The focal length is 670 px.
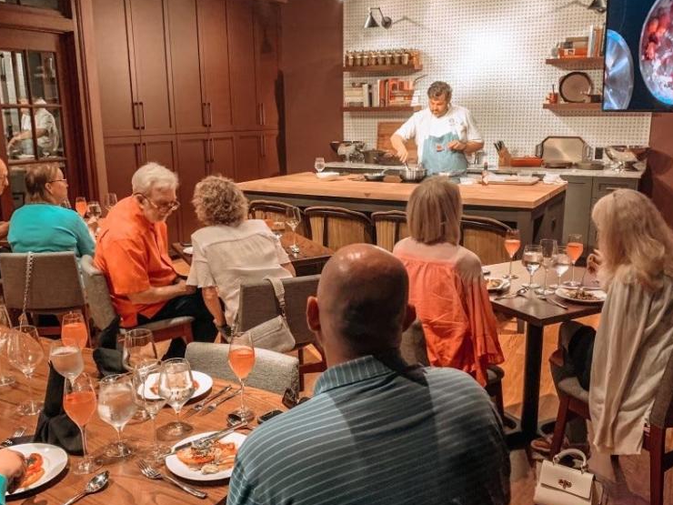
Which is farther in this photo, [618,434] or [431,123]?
[431,123]

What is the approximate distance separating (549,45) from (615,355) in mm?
5565

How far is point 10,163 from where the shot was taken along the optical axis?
592cm

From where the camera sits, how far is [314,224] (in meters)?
5.18

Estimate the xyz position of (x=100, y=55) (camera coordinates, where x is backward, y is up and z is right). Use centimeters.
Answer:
(-651, 189, -226)

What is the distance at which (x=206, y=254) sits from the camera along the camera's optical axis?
3.27 m

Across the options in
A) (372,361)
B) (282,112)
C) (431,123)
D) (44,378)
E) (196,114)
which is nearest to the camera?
(372,361)

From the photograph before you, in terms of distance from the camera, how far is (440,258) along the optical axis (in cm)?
280

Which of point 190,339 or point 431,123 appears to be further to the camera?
point 431,123

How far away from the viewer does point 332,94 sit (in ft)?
28.5

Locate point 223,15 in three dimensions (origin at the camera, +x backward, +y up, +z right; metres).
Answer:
(-7.84, 2.73, -1.30)

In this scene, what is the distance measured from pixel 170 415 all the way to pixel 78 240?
2.50 metres

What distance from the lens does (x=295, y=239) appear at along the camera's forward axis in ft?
14.1

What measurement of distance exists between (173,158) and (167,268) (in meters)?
4.04

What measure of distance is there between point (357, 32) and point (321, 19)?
0.52 m

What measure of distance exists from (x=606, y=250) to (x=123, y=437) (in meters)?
1.87

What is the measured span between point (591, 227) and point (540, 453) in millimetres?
3961

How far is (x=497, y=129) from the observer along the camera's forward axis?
7.71 metres

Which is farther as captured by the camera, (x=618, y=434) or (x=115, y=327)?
(x=618, y=434)

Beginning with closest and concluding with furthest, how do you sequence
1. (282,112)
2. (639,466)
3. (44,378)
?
(44,378) < (639,466) < (282,112)

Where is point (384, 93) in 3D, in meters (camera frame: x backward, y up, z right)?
(-8.15, 1.93, 0.58)

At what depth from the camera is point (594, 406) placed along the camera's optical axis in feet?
8.67

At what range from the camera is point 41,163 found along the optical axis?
20.1ft
